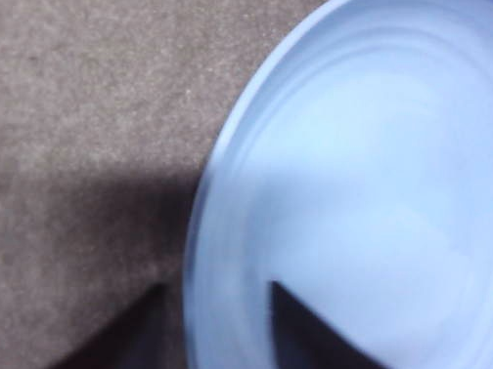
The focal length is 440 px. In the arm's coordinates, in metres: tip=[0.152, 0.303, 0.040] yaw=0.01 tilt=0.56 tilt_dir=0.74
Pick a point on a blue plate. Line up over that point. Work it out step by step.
Blue plate: pixel (361, 184)
Going straight down, the gripper lands at: (202, 288)
Offset right in the picture ≈ 0.065 m
Offset up in the picture ≈ 0.033 m
Picture right, in the arm's axes = (cos(yaw), sin(yaw)) = (cos(0.01), sin(0.01)) = (1.000, 0.010)
Picture up, in the arm's axes = (-sin(yaw), cos(yaw)) = (-0.010, 1.000)
Move = offset right × picture right + offset up × picture up = 0.065 × (1.000, 0.010) + 0.033 × (-0.010, 1.000) = (0.065, 0.034) m
New position = tip + move = (0.152, 0.303) + (0.065, 0.034) = (0.217, 0.337) m
Length of the move = √(0.065² + 0.034²) = 0.073 m
Lined up already (within 0.02 m)? 0.073 ≥ 0.02, so no
